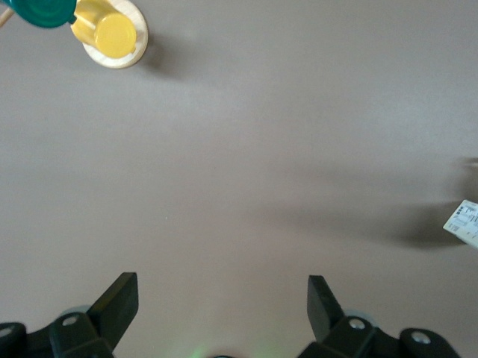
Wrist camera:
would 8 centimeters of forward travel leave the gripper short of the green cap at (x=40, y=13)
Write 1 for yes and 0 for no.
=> 1
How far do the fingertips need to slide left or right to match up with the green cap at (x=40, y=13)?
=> 20.2 centimeters to the left.
